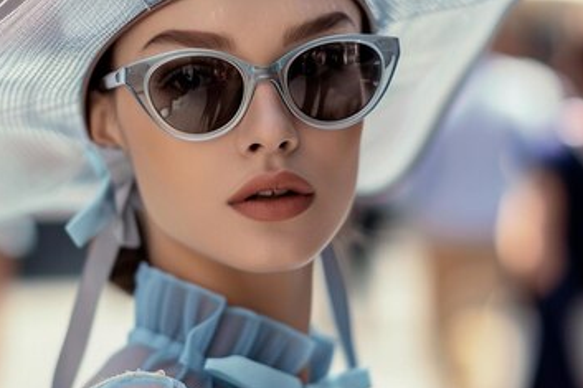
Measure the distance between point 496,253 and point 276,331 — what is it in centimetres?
520

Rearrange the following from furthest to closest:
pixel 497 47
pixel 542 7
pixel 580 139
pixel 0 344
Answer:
1. pixel 542 7
2. pixel 0 344
3. pixel 497 47
4. pixel 580 139

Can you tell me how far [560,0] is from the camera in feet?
40.6

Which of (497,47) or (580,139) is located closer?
(580,139)

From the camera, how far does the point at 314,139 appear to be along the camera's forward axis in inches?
80.3

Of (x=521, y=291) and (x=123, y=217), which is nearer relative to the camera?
(x=123, y=217)

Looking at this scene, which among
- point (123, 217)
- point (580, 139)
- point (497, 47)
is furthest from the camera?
point (497, 47)

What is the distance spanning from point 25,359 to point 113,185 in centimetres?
767

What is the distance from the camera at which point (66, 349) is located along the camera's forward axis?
2.17 m

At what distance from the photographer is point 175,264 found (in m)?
2.17

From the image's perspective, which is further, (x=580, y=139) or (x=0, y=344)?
(x=0, y=344)

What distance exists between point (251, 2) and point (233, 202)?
9.3 inches

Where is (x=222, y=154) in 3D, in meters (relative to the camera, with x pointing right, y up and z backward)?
(-0.08, 0.05, -2.02)

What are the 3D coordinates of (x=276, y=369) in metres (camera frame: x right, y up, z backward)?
(-0.02, -0.21, -2.10)

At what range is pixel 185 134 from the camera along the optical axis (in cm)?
201

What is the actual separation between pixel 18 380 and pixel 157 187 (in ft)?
23.8

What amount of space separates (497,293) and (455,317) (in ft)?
0.78

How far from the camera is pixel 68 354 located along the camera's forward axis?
2166 mm

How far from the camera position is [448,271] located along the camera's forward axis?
23.8 ft

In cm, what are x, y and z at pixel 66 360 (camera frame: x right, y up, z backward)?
(-28, -21, -216)

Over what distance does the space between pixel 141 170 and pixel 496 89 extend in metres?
5.00

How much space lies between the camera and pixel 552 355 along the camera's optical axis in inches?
223

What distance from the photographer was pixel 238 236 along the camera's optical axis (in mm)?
2049
